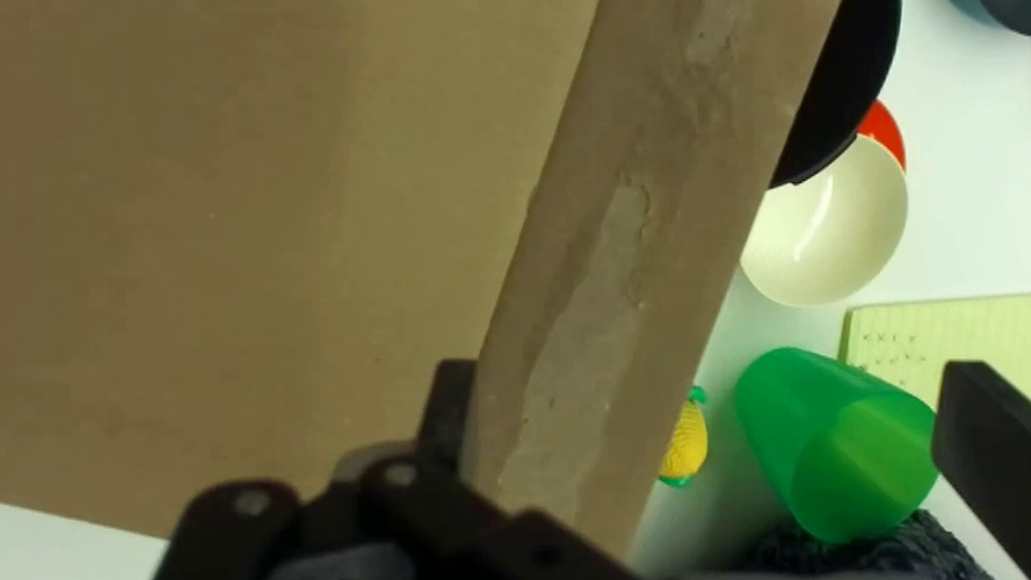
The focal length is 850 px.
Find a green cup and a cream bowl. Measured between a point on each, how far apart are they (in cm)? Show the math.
Green cup: at (832, 443), depth ≈ 39.9 cm
Cream bowl: at (826, 225), depth ≈ 40.4 cm
Gap in the image plane ≈ 10.3 cm
Depth gap = 40.4 - 39.9 = 0.5 cm
Distance = √(gap in the image plane² + depth gap²) = √(10.3² + 0.5²) = 10.3 cm
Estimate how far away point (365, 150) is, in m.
0.230
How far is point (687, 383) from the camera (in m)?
0.223
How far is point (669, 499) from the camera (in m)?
0.455
